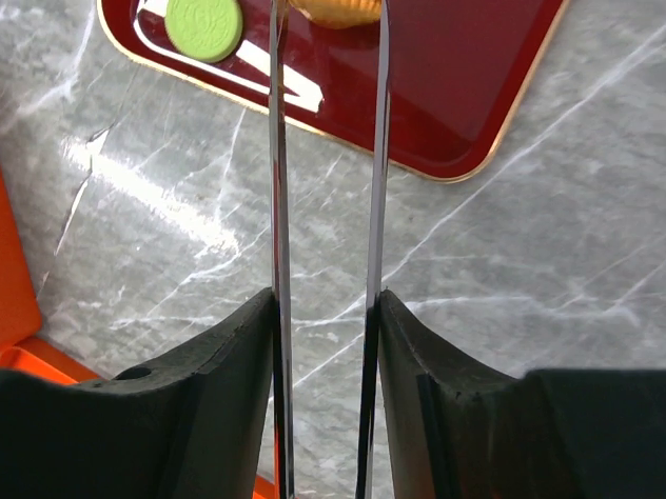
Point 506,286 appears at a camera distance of eleven inches.
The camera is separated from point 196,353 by three inches.
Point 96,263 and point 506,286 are eleven inches apart.
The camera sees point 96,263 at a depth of twelve inches.
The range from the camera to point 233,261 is eleven inches.
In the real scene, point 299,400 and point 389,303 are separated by eight inches, point to point.
